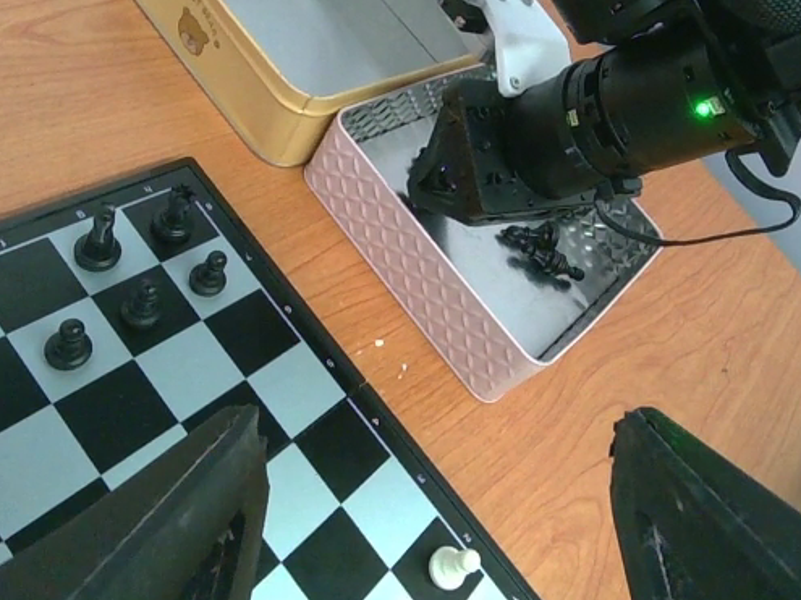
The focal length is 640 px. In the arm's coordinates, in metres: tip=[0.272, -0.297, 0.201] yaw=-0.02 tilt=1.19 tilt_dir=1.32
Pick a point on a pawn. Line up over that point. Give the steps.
Pawn: at (449, 563)
Spot straight below the gripper: below the picture
Error right in the picture ≈ 0.095 m
Error up in the picture ≈ 0.023 m
Picture right, in the arm's axes = (cos(yaw), sin(yaw)) = (cos(-0.02), sin(-0.02)) = (1.000, -0.020)
Picture up, in the arm's axes = (-sin(yaw), cos(yaw)) = (0.020, 1.000)
Move = error right × picture right + error up × picture up = 0.095 × (1.000, -0.020) + 0.023 × (0.020, 1.000) = (0.095, 0.021) m
Goal = tip + move = (0.272, -0.297) + (0.095, 0.021) = (0.367, -0.276) m
Length of the move = √(0.095² + 0.021²) = 0.097 m
Already lined up (within 0.02 m)? 0.097 ≥ 0.02, so no
